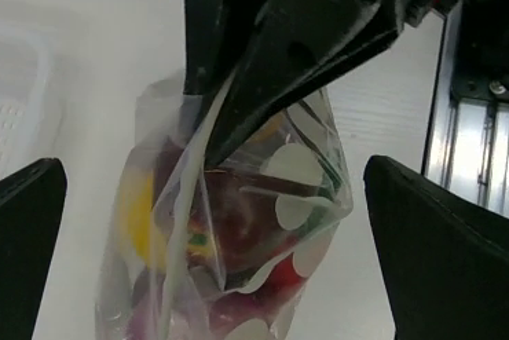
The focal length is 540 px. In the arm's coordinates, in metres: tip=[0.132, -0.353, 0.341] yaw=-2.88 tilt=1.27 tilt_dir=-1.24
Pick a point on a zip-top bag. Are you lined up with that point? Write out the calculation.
Zip-top bag: at (230, 295)
Going straight down, the gripper lands at: (254, 216)
Error right in the picture ≈ -0.014 m
Error up in the picture ≈ -0.028 m
Picture right, in the arm's axes = (cos(yaw), sin(yaw)) = (cos(-2.88), sin(-2.88)) = (-0.966, -0.259)
Picture up, in the arm's axes = (-sin(yaw), cos(yaw)) = (0.259, -0.966)
Move = error right × picture right + error up × picture up = -0.014 × (-0.966, -0.259) + (-0.028) × (0.259, -0.966) = (0.006, 0.031) m
Goal = tip + move = (0.132, -0.353) + (0.006, 0.031) = (0.138, -0.322) m
Distance to move = √(0.006² + 0.031²) = 0.032 m
Lined up (within 0.02 m)? 0.032 ≥ 0.02, so no
